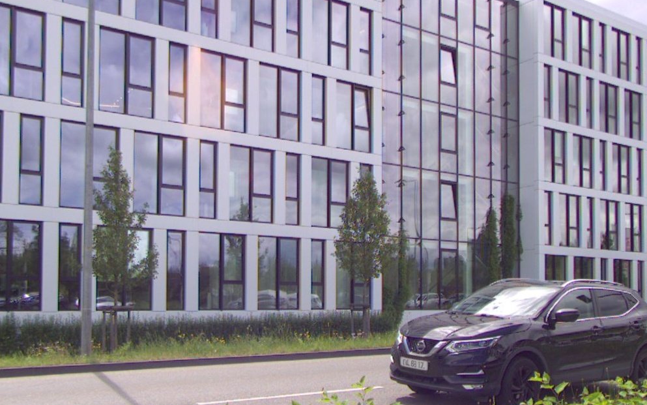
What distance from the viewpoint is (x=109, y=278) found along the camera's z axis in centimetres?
1850

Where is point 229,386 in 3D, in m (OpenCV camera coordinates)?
(-1.31, 2.47, 8.73)

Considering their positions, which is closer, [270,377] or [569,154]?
[270,377]

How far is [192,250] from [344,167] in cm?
879

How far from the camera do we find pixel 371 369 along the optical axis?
431 inches

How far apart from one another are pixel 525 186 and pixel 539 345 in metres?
31.6

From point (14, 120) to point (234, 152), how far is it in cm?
968

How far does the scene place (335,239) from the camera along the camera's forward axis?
2388cm

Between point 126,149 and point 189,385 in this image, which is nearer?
point 189,385

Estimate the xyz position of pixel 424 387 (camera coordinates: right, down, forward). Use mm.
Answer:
(1419, 2504, 8984)

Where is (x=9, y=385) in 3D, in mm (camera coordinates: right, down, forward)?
(-4325, 2399, 8305)

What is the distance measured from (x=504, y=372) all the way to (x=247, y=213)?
24.3 m

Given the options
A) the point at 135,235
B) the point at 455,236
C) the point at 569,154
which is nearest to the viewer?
the point at 135,235

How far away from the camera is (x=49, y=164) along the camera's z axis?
859 inches

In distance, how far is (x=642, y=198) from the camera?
4443 cm

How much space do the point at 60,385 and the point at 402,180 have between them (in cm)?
2626

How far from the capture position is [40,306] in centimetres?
2113

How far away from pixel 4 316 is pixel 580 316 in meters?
17.6

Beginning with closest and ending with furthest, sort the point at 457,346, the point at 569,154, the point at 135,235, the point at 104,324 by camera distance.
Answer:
the point at 457,346 < the point at 135,235 < the point at 104,324 < the point at 569,154

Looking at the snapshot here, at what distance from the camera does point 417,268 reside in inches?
1320

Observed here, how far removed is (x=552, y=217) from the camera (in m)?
38.6

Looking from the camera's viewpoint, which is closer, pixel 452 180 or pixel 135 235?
pixel 135 235

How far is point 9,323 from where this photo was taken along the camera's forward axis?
19381 mm
